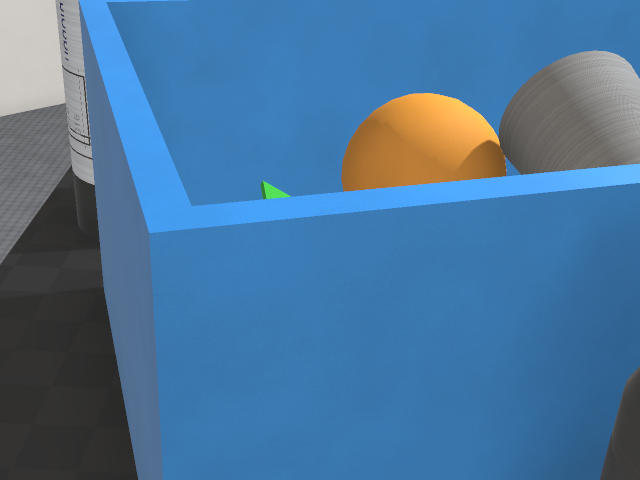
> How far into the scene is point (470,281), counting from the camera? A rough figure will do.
Point (470,281) sits about 243mm away.
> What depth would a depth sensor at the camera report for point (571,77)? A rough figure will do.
Close to 362mm.
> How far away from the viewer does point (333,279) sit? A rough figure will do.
About 228mm.
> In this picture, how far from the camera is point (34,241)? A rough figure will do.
Maybe 550mm.
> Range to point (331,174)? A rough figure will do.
The depth is 498mm.
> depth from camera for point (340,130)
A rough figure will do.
Looks like 487mm.
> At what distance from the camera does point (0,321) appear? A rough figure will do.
Somewhere near 468mm.
